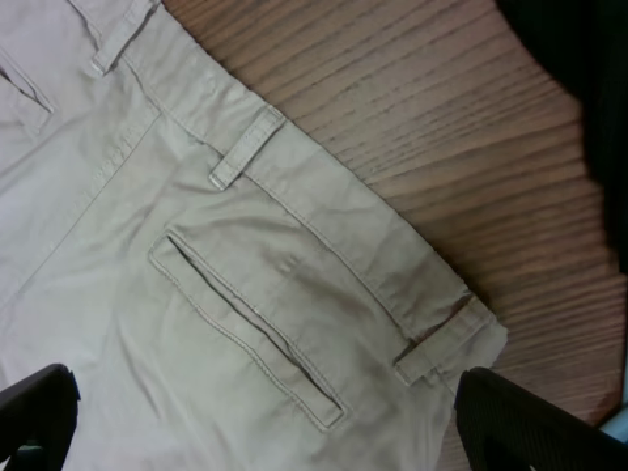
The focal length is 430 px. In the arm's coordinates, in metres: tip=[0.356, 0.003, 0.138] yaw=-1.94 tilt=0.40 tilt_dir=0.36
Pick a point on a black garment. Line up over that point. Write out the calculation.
Black garment: at (607, 45)
Going straight down, the gripper lands at: (338, 263)
Error right in the image ≈ 0.108 m
Error up in the image ≈ 0.102 m
Image right, in the arm's axes = (cos(yaw), sin(yaw)) = (cos(-1.94), sin(-1.94)) = (-0.361, -0.933)
Image up, in the arm's axes = (-sin(yaw), cos(yaw)) = (0.933, -0.361)
Move = error right × image right + error up × image up = 0.108 × (-0.361, -0.933) + 0.102 × (0.933, -0.361) = (0.056, -0.138) m
Goal = tip + move = (0.356, 0.003) + (0.056, -0.138) = (0.412, -0.135) m
Distance to move = √(0.056² + (-0.138)²) = 0.149 m
Lined up already (within 0.02 m)? 0.149 ≥ 0.02, so no
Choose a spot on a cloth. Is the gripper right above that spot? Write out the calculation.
Cloth: at (114, 228)
Going straight down, the gripper lands at: (338, 263)
Error right in the image ≈ -0.145 m
Error up in the image ≈ 0.014 m
Image right, in the arm's axes = (cos(yaw), sin(yaw)) = (cos(-1.94), sin(-1.94)) = (-0.361, -0.933)
Image up, in the arm's axes = (-sin(yaw), cos(yaw)) = (0.933, -0.361)
Move = error right × image right + error up × image up = -0.145 × (-0.361, -0.933) + 0.014 × (0.933, -0.361) = (0.065, 0.130) m
Goal = tip + move = (0.356, 0.003) + (0.065, 0.130) = (0.421, 0.133) m
Distance to move = √(0.065² + 0.130²) = 0.145 m
Lined up (within 0.02 m)? 0.145 ≥ 0.02, so no
